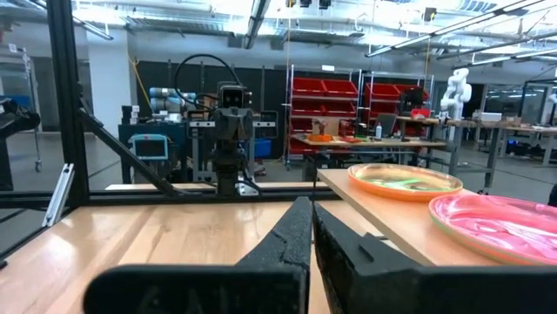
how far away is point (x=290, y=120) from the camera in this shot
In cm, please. About 397 cm.
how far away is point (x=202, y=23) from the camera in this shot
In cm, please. About 460 cm.
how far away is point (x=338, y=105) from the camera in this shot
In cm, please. About 409 cm.
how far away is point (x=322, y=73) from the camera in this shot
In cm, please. About 436 cm.
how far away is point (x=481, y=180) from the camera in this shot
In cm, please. About 363 cm.
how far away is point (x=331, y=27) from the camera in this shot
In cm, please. About 474 cm.
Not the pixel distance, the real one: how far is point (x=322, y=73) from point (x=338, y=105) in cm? About 63 cm.
